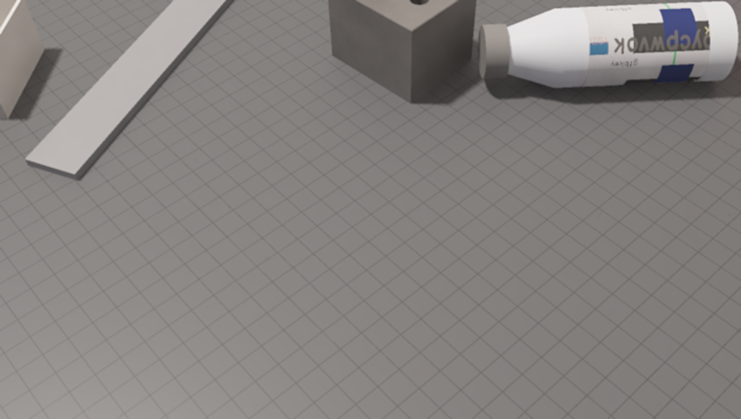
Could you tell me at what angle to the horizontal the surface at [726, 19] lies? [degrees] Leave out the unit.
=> 20
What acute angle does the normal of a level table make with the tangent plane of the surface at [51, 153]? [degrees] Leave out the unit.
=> 90
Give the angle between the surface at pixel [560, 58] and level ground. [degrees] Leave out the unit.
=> 68
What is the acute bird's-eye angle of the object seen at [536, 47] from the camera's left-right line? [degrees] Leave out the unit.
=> 2
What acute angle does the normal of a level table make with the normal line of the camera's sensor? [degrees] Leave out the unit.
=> 41
